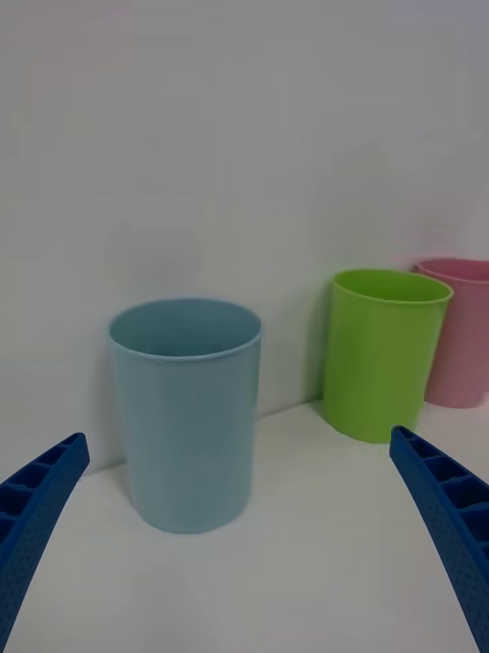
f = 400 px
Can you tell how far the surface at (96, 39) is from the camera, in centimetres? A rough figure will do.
37 cm

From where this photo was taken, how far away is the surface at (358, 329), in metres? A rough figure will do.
0.54 m

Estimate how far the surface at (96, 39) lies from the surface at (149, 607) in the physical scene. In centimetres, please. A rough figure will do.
53 cm

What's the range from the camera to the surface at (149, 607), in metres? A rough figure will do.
0.37 m

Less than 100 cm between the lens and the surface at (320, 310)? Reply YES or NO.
YES

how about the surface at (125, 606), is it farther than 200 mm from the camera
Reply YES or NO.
YES

